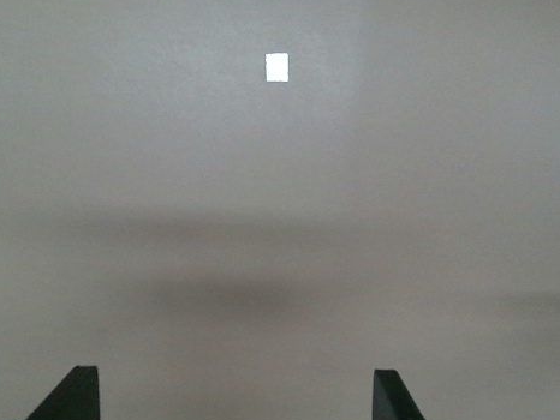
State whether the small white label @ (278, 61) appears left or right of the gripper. right
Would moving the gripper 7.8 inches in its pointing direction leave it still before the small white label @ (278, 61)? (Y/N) Y
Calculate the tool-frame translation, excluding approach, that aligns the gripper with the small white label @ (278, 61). right 0.9 inches, up 7.3 inches
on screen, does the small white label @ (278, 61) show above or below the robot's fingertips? above
